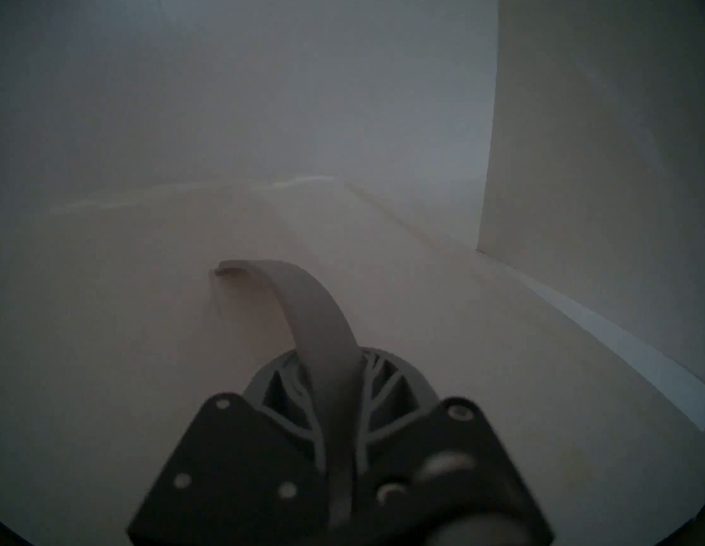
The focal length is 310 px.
the depth at point (x=268, y=167)? (in inches) No need to be exact. Return JSON.
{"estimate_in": 14}
Guess how far point (x=233, y=137) is from the lens. (in inches) No need to be exact. Return JSON.
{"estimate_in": 12}
Which object, point (x=490, y=150) or point (x=200, y=42), has more distance to the camera? Return JSON.
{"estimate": "point (x=490, y=150)"}
